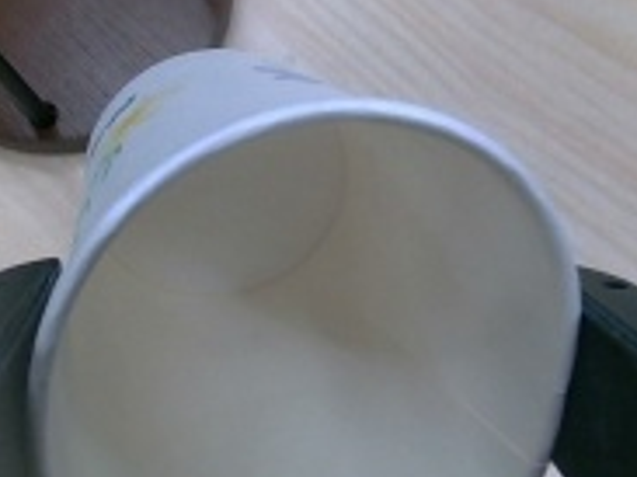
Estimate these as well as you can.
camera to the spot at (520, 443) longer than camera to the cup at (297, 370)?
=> no
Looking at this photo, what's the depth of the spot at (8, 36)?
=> approx. 221 millimetres
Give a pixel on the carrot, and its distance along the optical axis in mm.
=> I can't see the carrot here.
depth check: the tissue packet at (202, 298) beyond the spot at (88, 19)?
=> I'd need a view that shows the tissue packet, and this one doesn't.
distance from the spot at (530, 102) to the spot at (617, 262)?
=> approx. 52 millimetres
